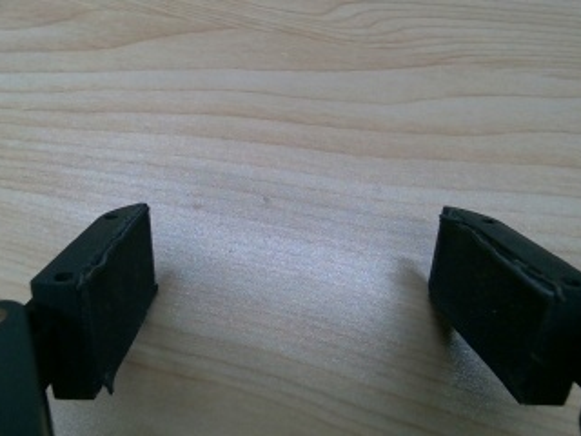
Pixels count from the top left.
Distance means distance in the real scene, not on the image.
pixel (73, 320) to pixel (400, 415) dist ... 7.3 cm.
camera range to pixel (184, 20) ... 15.1 cm.
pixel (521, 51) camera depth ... 15.4 cm.
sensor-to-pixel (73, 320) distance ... 5.9 cm.
